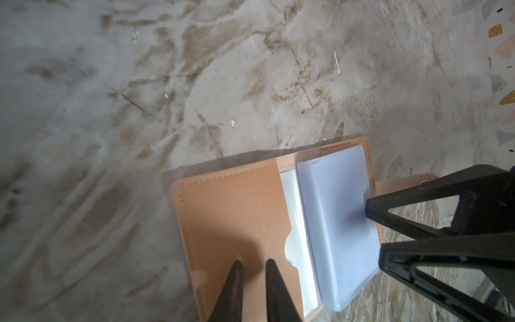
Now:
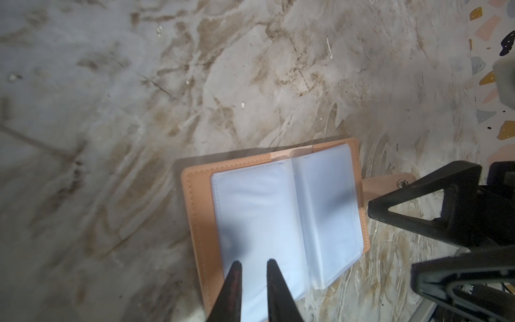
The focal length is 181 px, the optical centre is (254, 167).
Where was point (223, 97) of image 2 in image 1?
[209, 113]
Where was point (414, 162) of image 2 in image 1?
hidden
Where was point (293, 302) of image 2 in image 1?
on the gripper
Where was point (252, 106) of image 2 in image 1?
[244, 124]
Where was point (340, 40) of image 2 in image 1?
[349, 53]
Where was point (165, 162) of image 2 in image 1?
[130, 190]
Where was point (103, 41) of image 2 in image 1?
[63, 46]
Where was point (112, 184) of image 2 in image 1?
[59, 217]
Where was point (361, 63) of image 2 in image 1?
[372, 79]
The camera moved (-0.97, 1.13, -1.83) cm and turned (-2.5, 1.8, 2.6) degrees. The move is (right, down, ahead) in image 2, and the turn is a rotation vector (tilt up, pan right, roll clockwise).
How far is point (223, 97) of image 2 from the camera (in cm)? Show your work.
Same point in image 1: (209, 113)
Lens distortion: small
Without the rotation = (209, 113) rotated by (2.5, -1.8, -2.6) degrees = (200, 106)
Shift in x = 200 - 223 = -23 px
Pixels from centre = 200 - 254 = -54 px
Depth = (focal length * move right - pixels from centre * move ahead) / shift = (181 * (-0.97) - (-54) * (-1.83)) / (-23) = (-175.57 - 98.82) / (-23) = -274.39 / (-23) = 11.9 cm
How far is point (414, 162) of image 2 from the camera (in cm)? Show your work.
Same point in image 1: hidden, so can't triangulate
Estimated depth ~ 25.2 cm
